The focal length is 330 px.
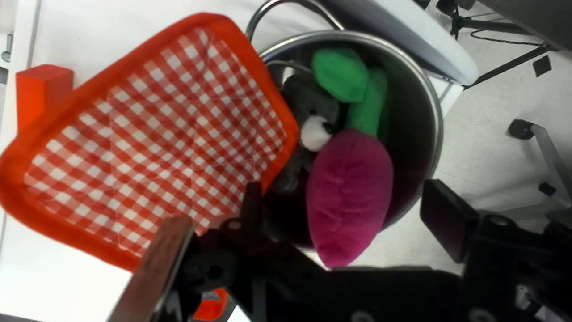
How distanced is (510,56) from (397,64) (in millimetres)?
1139

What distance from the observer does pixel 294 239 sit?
0.192 meters

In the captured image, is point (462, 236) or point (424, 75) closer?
point (462, 236)

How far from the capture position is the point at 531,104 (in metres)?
1.161

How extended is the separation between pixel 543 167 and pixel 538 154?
0.067m

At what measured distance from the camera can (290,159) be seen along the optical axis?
190mm

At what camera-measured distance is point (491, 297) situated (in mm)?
75

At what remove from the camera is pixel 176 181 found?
0.146 m

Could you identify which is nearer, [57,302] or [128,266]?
[128,266]

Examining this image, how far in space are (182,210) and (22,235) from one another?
16.1cm

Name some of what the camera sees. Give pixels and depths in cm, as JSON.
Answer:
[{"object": "pot", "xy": [408, 125], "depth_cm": 18.8}, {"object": "pink plush toy", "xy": [351, 179], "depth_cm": 15.8}]

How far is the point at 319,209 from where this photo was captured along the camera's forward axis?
0.166m

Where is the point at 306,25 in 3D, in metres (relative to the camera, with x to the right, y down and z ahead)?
(0.013, -0.083, 0.200)

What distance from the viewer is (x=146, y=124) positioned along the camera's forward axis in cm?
12.7

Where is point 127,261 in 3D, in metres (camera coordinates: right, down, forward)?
(-0.066, 0.042, 0.138)

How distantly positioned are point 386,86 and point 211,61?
0.107m

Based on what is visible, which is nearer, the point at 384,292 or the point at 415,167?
the point at 384,292

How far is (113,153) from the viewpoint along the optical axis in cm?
12.6
